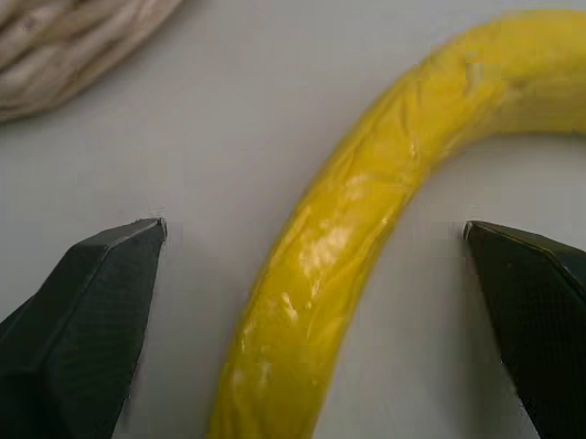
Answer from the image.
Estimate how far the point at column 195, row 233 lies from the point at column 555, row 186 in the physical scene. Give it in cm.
9 cm
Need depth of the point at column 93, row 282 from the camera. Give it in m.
0.07 m
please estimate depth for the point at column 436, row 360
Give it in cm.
9 cm
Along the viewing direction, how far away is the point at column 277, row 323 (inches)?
3 in
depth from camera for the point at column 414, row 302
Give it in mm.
97 mm
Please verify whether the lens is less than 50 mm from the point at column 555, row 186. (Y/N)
N
